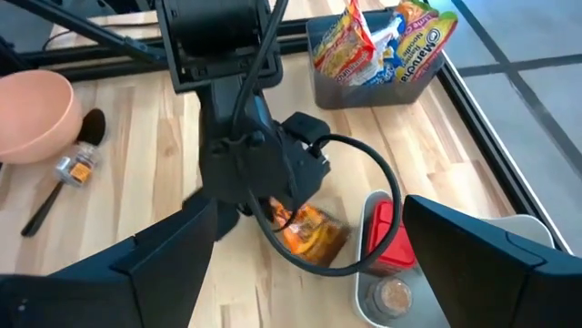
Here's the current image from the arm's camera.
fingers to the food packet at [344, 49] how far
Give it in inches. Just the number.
14.8
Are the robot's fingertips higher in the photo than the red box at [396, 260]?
yes
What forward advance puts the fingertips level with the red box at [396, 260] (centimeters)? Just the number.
14.2
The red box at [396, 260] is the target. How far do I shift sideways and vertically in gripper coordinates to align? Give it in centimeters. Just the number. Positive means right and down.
[+9.5, +13.6]
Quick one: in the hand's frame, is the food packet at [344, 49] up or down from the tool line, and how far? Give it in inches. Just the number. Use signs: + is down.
-2.3
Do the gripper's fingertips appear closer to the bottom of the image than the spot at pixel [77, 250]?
no
